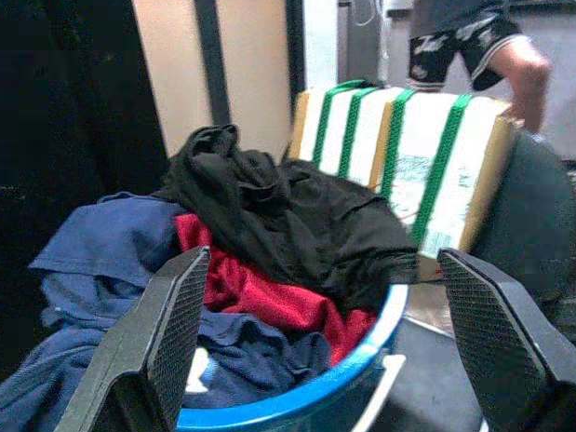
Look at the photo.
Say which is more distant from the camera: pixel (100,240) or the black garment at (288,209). Probably the black garment at (288,209).
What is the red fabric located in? In the blue-rimmed container.
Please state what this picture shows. The picture shows two dark gripper jaws in front of a blue-rimmed container holding crumpled fabric, with a striped object and part of a person behind it.
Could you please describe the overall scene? Crumpled navy, red and black fabrics are piled in a blue-rimmed container, with some of the navy fabric hanging over its side. A white object with green and tan stripes stands behind it to the right, and a person wearing patterned shorts is partly visible in the background. Two dark gripper jaws extend into the foreground.
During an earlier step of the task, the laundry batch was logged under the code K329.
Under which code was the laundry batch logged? The laundry batch was logged under the code K329.
